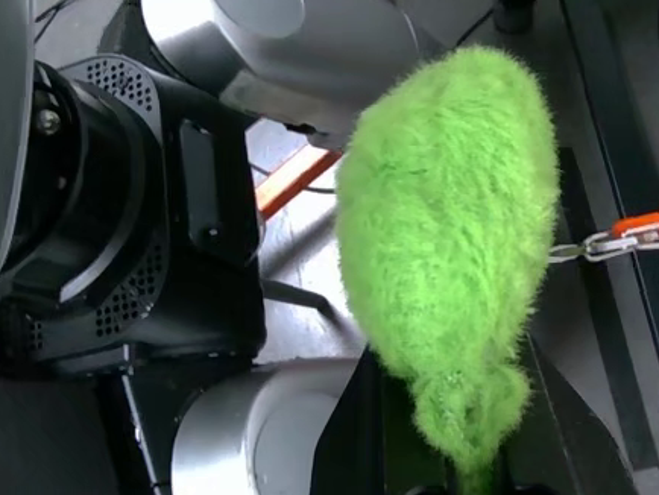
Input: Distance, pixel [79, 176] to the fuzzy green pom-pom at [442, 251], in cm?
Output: Just about 12.4 cm.
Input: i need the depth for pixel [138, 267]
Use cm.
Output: I'd say 17.9 cm.
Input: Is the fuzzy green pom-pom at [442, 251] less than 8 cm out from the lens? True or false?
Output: true
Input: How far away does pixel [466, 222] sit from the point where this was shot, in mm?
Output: It's 65 mm away.
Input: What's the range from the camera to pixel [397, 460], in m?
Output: The depth is 0.062 m.
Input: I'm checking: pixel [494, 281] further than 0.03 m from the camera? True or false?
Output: true
